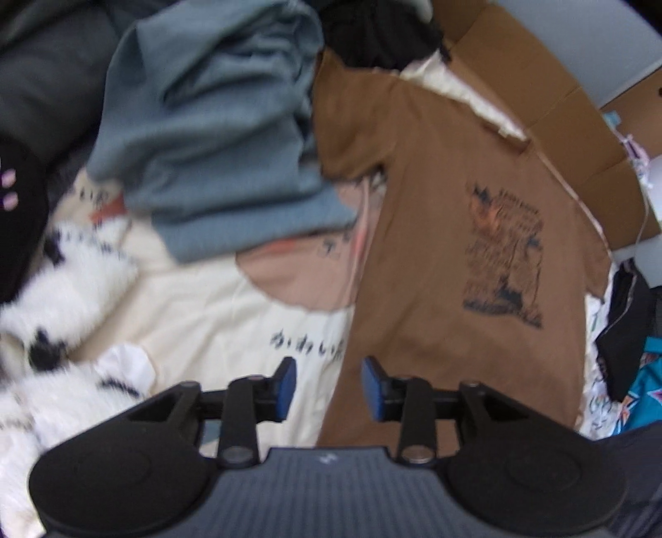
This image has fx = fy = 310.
### Find the depth of the brown t-shirt near [418, 298].
375 mm

### Which of these two is further from the camera: the cream blanket near [198, 315], pixel [536, 277]?
pixel [536, 277]

### How far does the brown t-shirt near [418, 298] sit from pixel [536, 277]?
284 mm

### Which would the camera see as farther away: pixel [226, 189] or pixel [541, 153]?
pixel [541, 153]

### I want to know how far pixel [230, 409] is from the camera.
81 mm

### Judging by depth only, is pixel [375, 289] nearer to the viewer than pixel [133, 274]?
no

